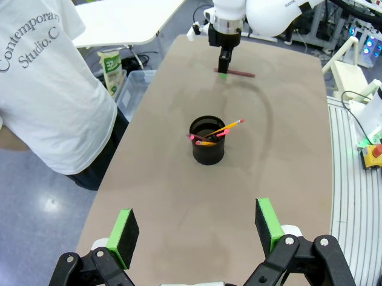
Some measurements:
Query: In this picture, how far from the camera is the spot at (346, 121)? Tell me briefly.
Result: Roughly 0.737 meters from the viewpoint.
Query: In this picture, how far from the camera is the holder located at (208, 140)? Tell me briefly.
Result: Roughly 0.473 meters from the viewpoint.
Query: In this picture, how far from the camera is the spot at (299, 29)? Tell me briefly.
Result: Roughly 2.067 meters from the viewpoint.
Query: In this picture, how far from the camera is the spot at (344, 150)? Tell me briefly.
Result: Roughly 0.678 meters from the viewpoint.
